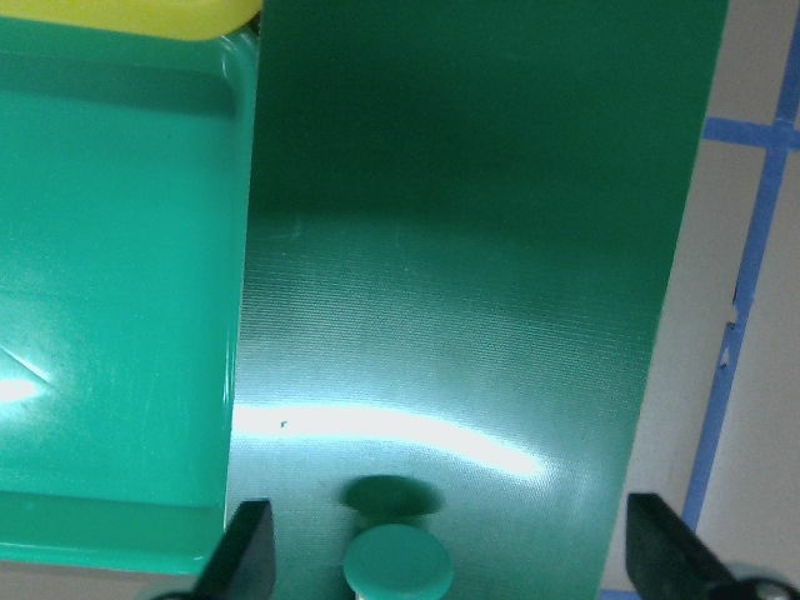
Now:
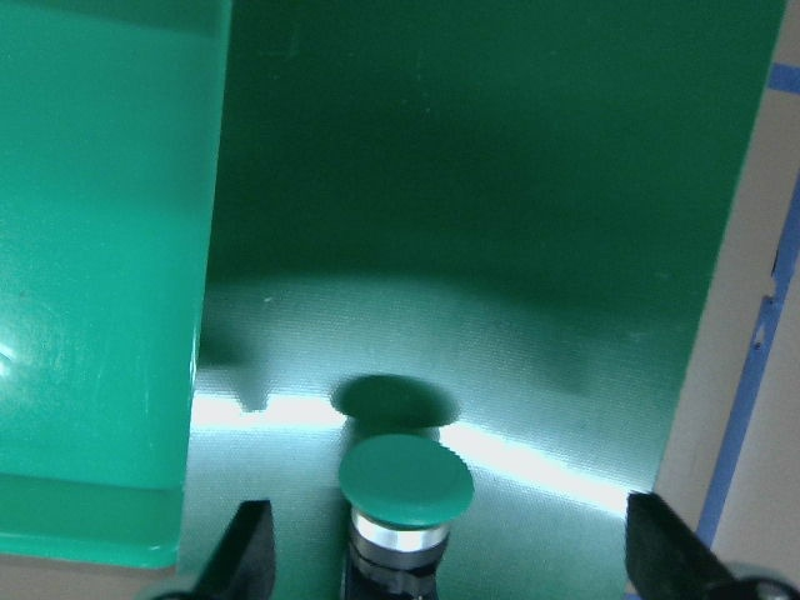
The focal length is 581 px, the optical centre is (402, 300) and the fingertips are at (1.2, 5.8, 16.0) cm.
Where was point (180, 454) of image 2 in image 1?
[218, 475]
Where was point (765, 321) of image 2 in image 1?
[729, 345]
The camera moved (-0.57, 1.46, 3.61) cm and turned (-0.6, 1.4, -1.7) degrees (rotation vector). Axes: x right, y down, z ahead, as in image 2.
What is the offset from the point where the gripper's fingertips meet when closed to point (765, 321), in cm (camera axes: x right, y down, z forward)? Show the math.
In image 1: (729, 345)
Lens distortion: small
Without the rotation = (729, 345) rotated by (0.6, -1.4, 1.7) degrees = (709, 348)
Shift in x = 709 - 765 = -56 px
Pixels from centre = 709 - 402 = 307 px
Depth = (focal length × move right - pixels from centre × move ahead) / shift = (581 × (-0.57) - 307 × 3.61) / (-56) = (-331.17 - 1108.27) / (-56) = -1439.44 / (-56) = 25.7 cm
Right of the camera = (x - centre x) × depth / focal length = (765 - 402) × 25.7 / 581 = 16.1 cm
Down from the camera = (y - centre y) × depth / focal length = (321 - 300) × 25.7 / 581 = 0.9 cm
Offset = (right, down, depth) - fingertips = (16.1, 0.9, 25.7) - (1.2, 5.8, 16.0) = (14.9, -4.9, 9.7) cm
Is that point where the fingertips would close? no
